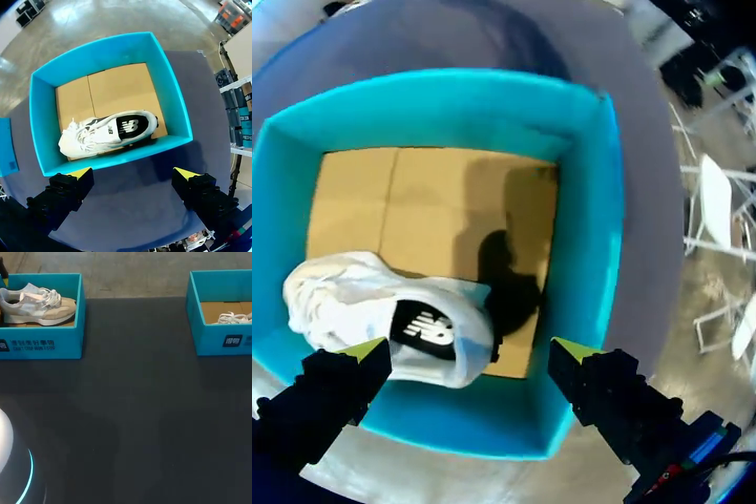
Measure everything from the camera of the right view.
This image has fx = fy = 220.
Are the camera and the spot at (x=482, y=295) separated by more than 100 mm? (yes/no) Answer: Yes.
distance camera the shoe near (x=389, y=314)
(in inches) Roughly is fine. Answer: 6 in.
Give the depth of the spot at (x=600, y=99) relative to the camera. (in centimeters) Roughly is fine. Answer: 13 cm.
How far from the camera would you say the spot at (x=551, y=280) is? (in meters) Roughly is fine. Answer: 0.25 m.
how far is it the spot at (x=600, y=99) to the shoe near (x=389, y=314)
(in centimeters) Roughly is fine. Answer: 24 cm.
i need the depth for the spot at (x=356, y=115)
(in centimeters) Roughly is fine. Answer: 16 cm.
